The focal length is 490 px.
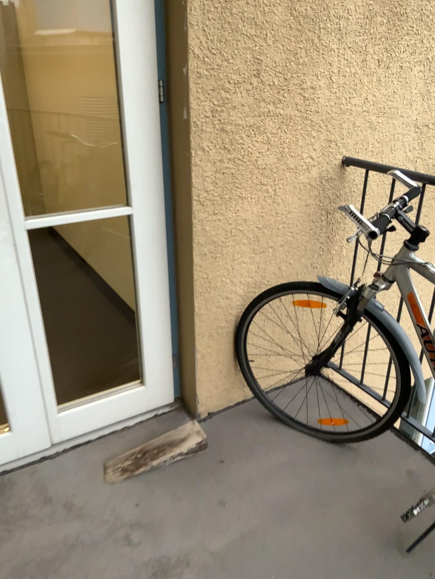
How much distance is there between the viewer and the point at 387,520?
5.25 ft

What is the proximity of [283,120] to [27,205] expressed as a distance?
2.22 meters

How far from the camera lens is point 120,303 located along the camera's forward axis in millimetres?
3064

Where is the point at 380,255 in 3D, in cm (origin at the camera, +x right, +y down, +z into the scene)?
(49, -8, 146)

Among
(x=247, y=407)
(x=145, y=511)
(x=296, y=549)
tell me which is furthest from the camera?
(x=247, y=407)

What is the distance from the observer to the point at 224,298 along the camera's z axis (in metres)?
1.94

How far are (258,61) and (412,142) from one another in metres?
0.91

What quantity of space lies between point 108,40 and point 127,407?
2066mm

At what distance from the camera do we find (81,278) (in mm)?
3469

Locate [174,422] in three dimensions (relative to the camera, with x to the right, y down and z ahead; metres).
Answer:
(-0.18, 0.59, 2.04)

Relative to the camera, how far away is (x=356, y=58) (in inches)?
72.2

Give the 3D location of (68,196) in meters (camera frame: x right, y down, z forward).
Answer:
(-1.02, -0.60, 3.34)

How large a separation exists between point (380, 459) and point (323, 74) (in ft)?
4.78

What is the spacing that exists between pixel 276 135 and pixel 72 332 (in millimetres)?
1644

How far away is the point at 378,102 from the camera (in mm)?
1971

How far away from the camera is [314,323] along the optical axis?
225cm

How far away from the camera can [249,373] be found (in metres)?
2.06

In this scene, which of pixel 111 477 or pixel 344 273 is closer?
pixel 111 477

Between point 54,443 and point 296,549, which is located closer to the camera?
point 296,549

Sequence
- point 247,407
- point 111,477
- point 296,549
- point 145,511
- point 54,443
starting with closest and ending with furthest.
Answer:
point 296,549 < point 145,511 < point 111,477 < point 54,443 < point 247,407

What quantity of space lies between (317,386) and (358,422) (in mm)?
247

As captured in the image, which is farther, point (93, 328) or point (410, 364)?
point (93, 328)

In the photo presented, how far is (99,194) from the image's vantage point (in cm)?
320
